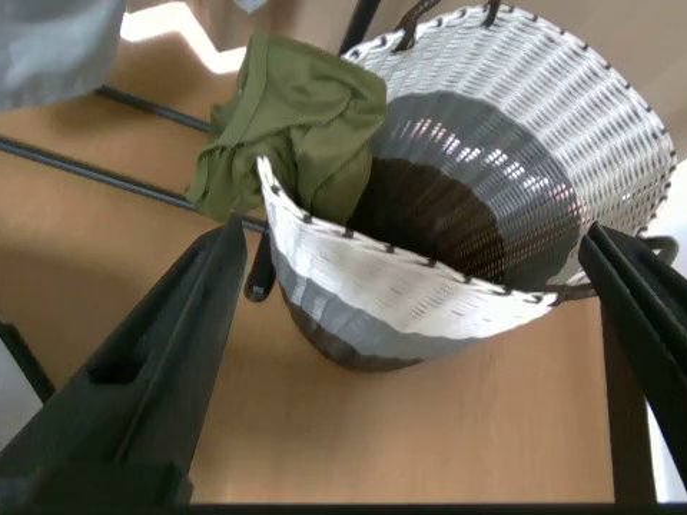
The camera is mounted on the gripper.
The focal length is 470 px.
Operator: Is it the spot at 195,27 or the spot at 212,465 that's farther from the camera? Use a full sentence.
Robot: Between the spot at 195,27 and the spot at 212,465, the more distant from the lens is the spot at 195,27.
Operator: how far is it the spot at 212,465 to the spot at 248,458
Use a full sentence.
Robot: A straight line from the spot at 212,465 to the spot at 248,458 would be 4.8 centimetres long.
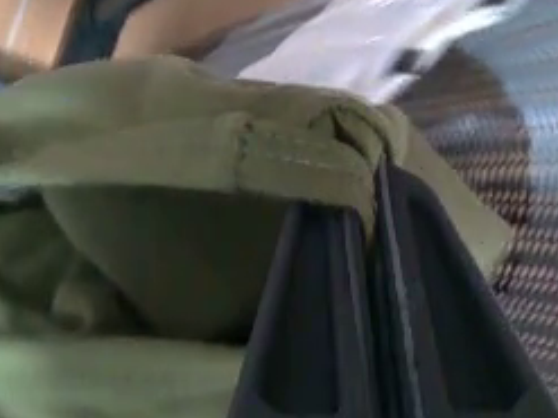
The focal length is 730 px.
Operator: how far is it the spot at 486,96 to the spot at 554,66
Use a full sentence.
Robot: A straight line from the spot at 486,96 to the spot at 554,66 would be 6.3 centimetres long.
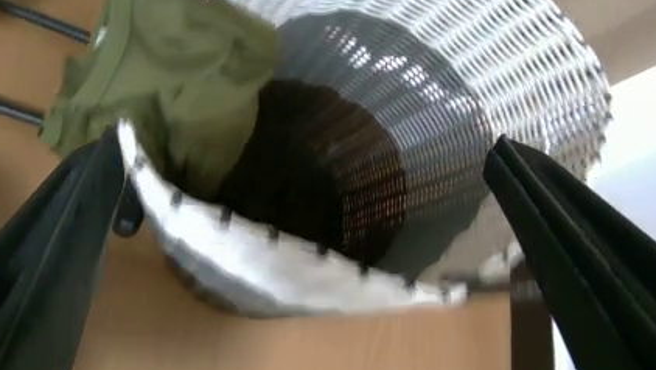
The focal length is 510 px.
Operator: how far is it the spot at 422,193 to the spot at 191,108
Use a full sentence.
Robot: A straight line from the spot at 422,193 to the spot at 191,108 would be 46.0 centimetres long.
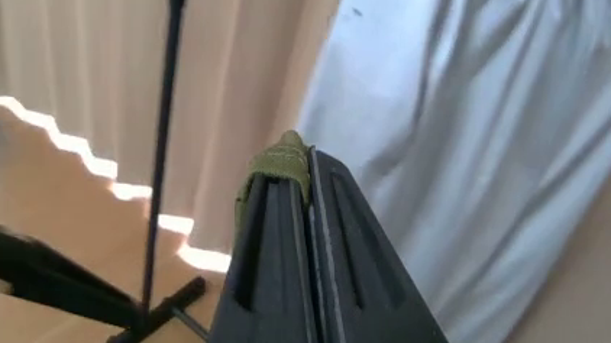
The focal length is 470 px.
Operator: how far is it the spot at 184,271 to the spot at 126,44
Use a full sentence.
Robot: A straight line from the spot at 184,271 to the spot at 126,44 would be 55.1 centimetres long.
